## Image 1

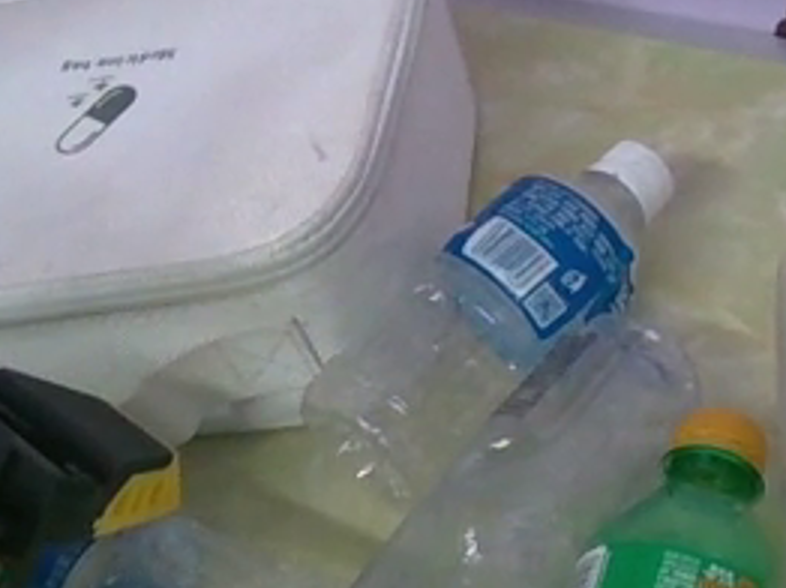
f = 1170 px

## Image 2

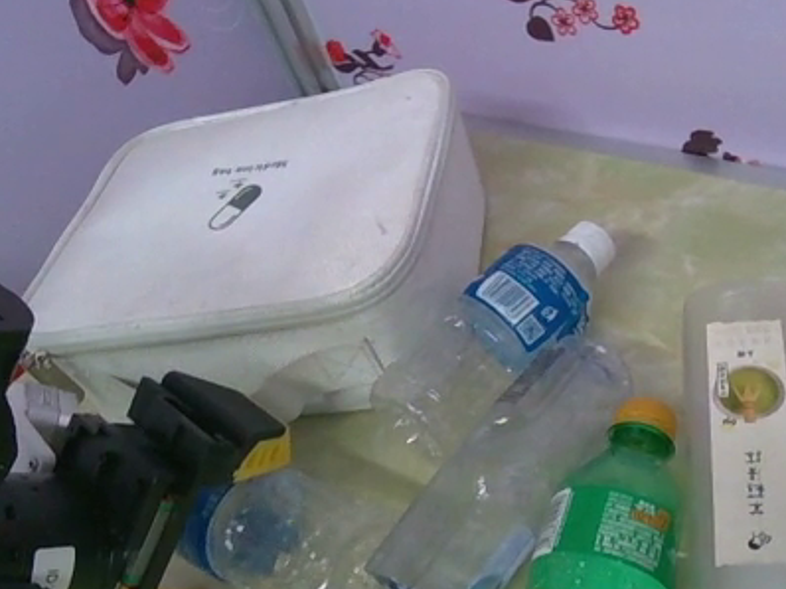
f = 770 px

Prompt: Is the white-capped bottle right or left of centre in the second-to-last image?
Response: Right.

